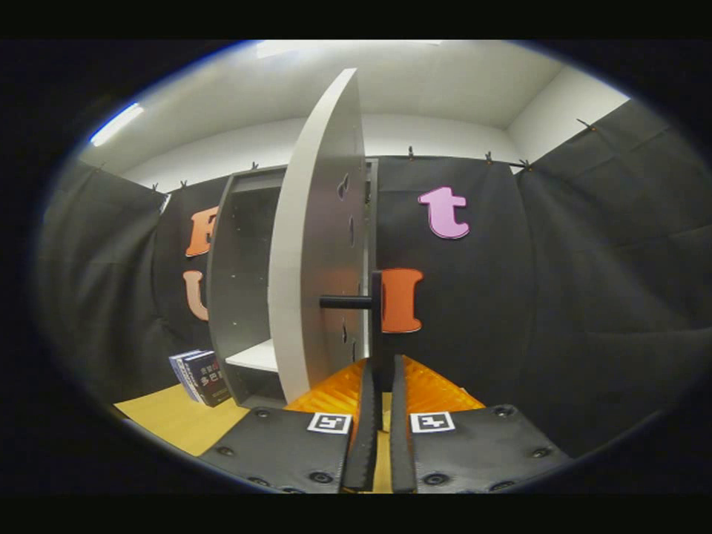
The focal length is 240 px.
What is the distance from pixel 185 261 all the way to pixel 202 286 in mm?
234

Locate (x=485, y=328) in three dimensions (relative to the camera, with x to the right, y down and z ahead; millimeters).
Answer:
(500, 274, 823)

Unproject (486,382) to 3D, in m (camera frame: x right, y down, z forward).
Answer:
(0.519, 0.541, 0.777)

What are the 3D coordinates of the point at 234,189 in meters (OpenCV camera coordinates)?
(-0.350, -0.251, 0.597)

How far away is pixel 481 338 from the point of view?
0.816 m

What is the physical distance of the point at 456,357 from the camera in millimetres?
809

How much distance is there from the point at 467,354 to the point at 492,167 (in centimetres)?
100.0

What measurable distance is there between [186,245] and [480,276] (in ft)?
4.988

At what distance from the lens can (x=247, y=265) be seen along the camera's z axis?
2.177 feet

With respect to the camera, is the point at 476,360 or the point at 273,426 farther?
the point at 476,360

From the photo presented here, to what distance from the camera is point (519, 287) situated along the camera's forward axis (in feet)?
2.743

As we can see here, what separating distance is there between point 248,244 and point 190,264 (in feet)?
2.512

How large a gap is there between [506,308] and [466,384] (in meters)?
0.393

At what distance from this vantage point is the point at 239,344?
0.595 m

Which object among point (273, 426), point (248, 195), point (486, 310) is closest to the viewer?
point (273, 426)

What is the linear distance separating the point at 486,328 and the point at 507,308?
13.4 cm

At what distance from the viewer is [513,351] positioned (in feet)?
2.578

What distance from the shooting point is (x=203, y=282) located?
108.6 cm

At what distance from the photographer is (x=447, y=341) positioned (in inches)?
32.30

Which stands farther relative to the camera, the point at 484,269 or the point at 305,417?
the point at 484,269

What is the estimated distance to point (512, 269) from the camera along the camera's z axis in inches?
33.64

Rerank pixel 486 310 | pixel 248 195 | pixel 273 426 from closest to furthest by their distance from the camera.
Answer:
pixel 273 426, pixel 248 195, pixel 486 310

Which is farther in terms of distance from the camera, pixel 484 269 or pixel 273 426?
pixel 484 269
